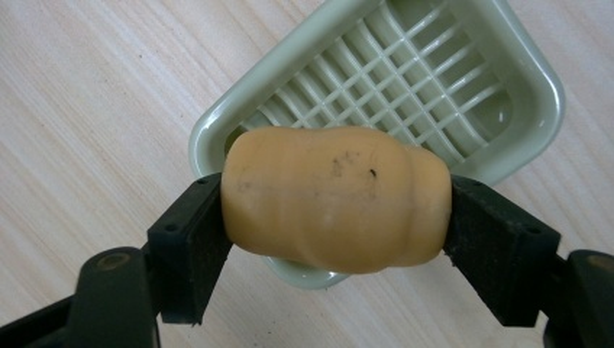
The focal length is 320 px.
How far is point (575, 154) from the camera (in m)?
0.133
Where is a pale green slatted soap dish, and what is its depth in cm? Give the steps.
Pixel: (427, 70)
Edges: (228, 92), (562, 92)
Apparent size = 562 - 228 = 334 px
True size ≈ 11.5 cm
Depth = focal length × true size / apparent size = 320 × 11.5 / 334 = 11.0 cm
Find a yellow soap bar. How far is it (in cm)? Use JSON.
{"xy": [369, 222], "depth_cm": 7.0}
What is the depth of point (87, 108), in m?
0.160
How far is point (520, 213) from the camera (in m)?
0.072
